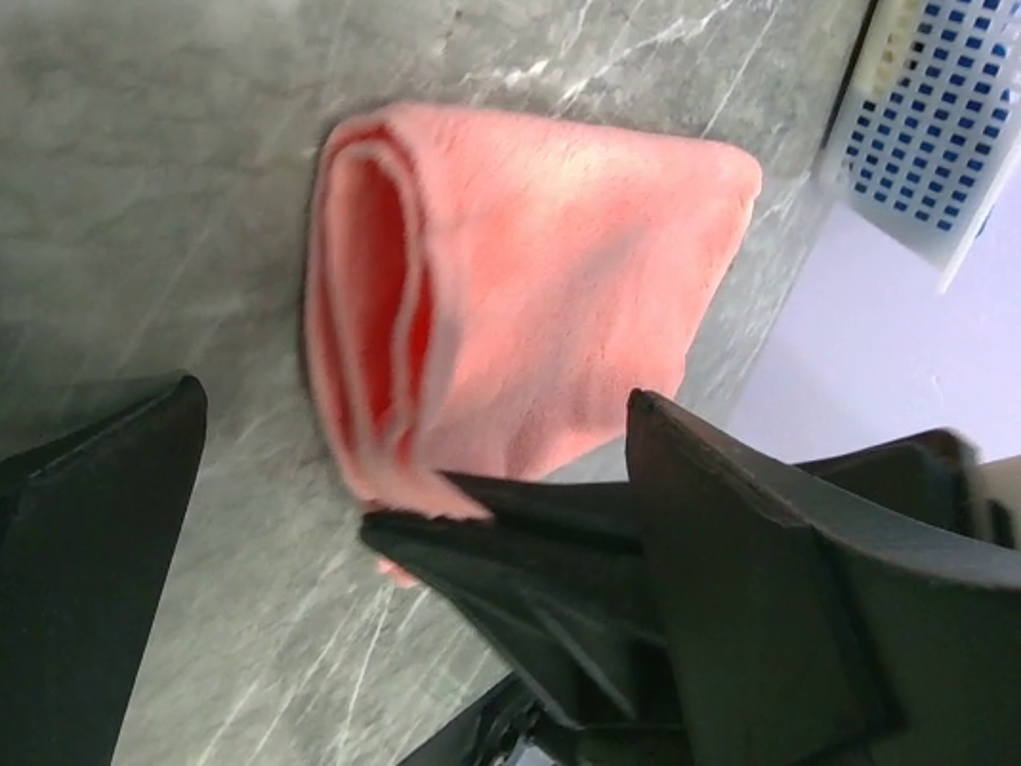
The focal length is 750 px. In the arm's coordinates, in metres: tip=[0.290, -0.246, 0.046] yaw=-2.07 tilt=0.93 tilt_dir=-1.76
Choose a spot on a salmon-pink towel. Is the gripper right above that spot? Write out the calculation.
Salmon-pink towel: pixel (514, 270)
Going straight down, the gripper lands at: (293, 334)
Error right in the picture ~ 0.066 m
Error up in the picture ~ -0.010 m, after correcting for the viewing angle (in raw pixels, the point is above the landing spot)
Picture right, in the arm's axes = (cos(yaw), sin(yaw)) = (cos(-2.07), sin(-2.07)) = (-0.479, -0.878)
Picture up, in the arm's axes = (-sin(yaw), cos(yaw)) = (0.878, -0.479)
Move = error right * picture right + error up * picture up = 0.066 * (-0.479, -0.878) + (-0.010) * (0.878, -0.479) = (-0.040, -0.053) m
Goal = tip + move = (0.290, -0.246) + (-0.040, -0.053) = (0.250, -0.299) m
Length of the move = sqrt((-0.040)**2 + (-0.053)**2) = 0.066 m
Lined up (within 0.02 m)? 0.066 >= 0.02, so no
